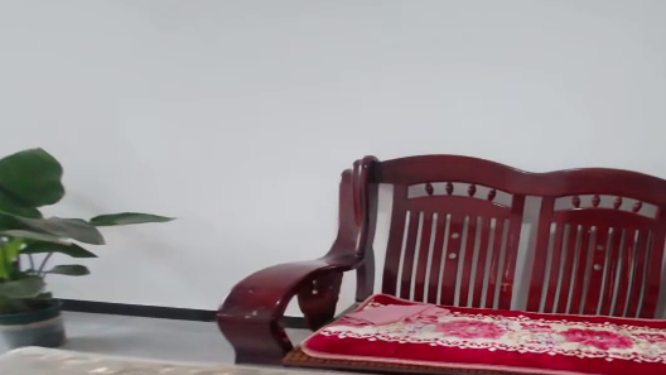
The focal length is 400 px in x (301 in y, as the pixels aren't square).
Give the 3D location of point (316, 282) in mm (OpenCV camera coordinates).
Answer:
(-64, 329, 1159)

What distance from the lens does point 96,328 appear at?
6.627ft

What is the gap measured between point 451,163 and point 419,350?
83.4 centimetres

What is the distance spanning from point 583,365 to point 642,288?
58.6cm

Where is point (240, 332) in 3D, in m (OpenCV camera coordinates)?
(-0.212, 0.413, 0.950)

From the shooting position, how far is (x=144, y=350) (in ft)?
6.600

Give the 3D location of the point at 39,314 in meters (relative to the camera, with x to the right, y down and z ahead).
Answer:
(-1.060, 0.674, 1.981)

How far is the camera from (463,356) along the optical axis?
77.2cm

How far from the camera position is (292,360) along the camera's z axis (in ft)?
2.932

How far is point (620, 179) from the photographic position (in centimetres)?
115.4

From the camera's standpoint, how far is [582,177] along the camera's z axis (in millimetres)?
1206

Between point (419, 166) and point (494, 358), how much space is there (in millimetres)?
891

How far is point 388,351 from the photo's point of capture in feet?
2.810

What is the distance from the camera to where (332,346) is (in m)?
0.917

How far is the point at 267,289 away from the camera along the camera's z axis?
3.255 ft
